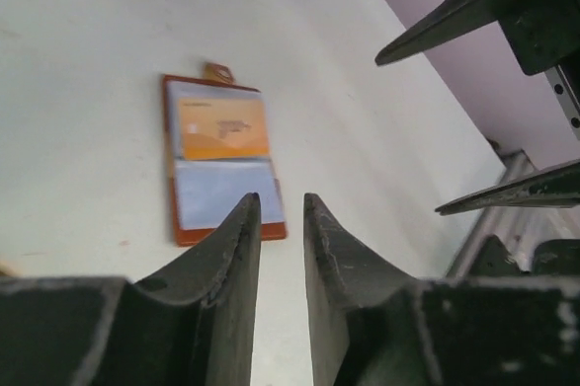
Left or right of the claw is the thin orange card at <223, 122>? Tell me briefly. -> My answer: left.
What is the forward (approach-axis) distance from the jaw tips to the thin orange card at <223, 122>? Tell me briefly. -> Approx. 0.182 metres.
